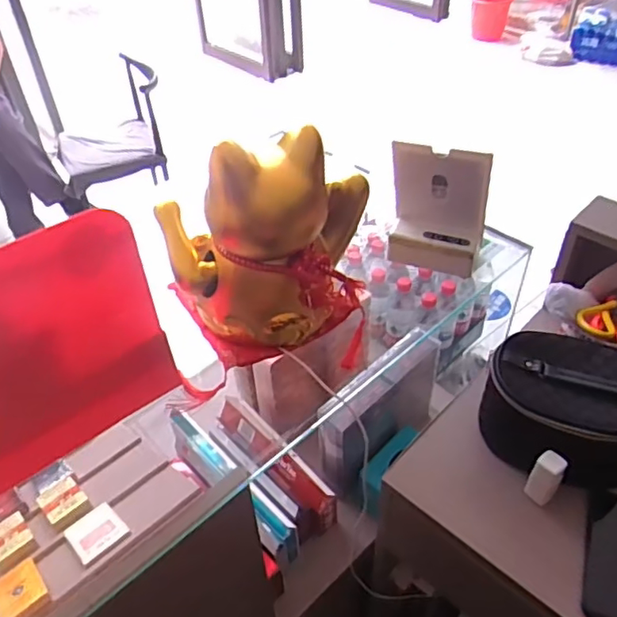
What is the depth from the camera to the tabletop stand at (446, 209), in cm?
76.0
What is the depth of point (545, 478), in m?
0.71
